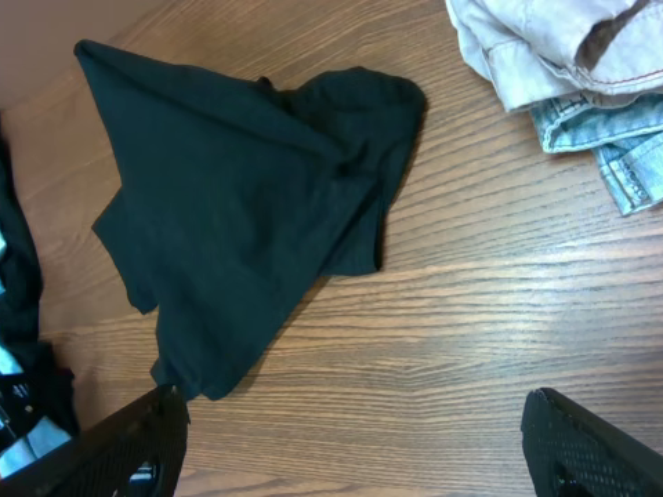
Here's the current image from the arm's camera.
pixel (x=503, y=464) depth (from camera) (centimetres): 30.0
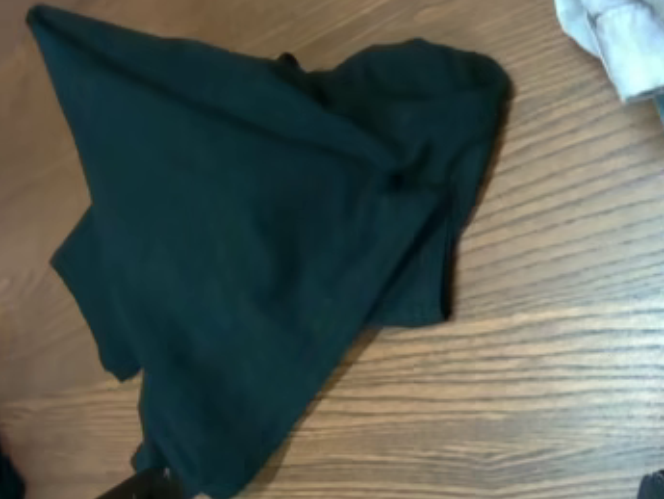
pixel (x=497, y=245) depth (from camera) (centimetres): 34.8
